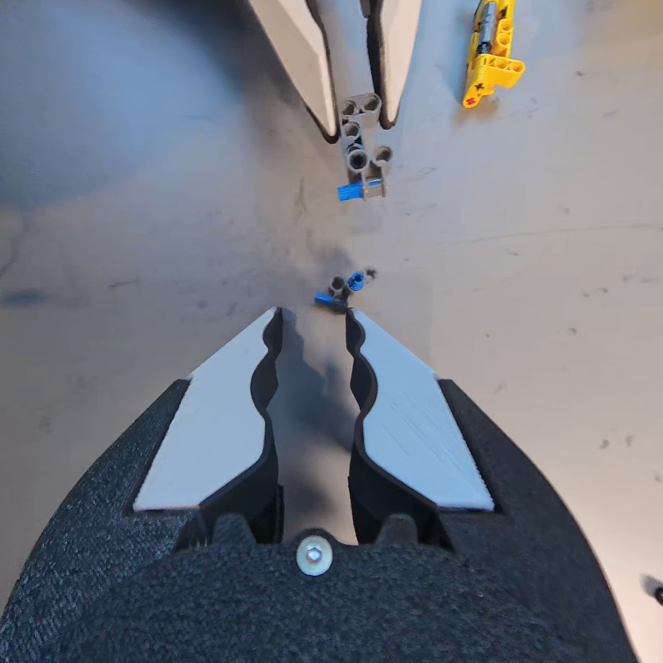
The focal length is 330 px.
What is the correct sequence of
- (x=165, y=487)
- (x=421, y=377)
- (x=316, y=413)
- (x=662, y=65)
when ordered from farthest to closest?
1. (x=662, y=65)
2. (x=316, y=413)
3. (x=421, y=377)
4. (x=165, y=487)

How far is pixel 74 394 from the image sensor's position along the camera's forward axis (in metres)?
0.144

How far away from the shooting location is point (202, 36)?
0.180m

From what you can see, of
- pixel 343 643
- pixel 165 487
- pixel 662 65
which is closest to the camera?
pixel 343 643

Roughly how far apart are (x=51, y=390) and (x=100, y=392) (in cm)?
2.2

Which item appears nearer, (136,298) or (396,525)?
(396,525)

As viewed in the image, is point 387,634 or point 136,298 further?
point 136,298

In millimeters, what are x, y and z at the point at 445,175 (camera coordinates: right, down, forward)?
(59, -81, 176)

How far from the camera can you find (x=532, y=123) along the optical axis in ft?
0.605

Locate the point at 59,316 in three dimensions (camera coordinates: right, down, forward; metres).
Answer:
(-0.129, -0.007, 0.149)

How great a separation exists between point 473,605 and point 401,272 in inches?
5.45

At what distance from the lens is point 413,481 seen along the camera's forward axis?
0.218 ft

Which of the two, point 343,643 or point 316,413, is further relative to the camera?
point 316,413

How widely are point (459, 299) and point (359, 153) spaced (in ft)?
0.287

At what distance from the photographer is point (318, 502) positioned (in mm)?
143

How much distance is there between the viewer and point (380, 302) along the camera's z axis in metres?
0.162

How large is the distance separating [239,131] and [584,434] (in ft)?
0.744

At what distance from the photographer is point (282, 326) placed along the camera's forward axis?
0.513ft

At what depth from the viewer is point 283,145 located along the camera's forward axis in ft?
0.568

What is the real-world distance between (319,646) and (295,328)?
0.124m

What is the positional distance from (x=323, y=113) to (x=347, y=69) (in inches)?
3.58

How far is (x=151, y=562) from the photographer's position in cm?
5.1

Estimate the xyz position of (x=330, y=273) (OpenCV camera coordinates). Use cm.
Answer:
(-0.1, -2.9, 16.3)
